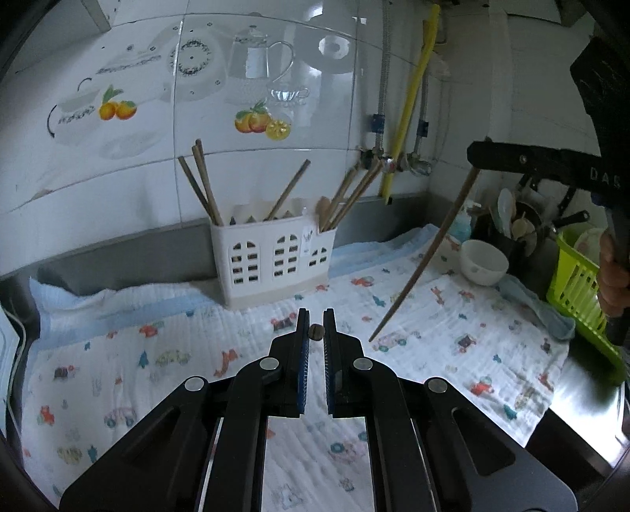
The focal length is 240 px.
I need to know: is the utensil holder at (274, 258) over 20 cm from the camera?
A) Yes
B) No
A)
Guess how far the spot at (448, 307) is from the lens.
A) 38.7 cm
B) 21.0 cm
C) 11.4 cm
A)
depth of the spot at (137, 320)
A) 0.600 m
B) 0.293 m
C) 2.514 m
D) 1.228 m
B)
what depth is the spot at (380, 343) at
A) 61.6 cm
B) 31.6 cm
B)
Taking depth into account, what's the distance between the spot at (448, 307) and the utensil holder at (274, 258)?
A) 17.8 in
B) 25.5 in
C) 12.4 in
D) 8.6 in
C)
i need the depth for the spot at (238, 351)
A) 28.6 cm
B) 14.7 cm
A)
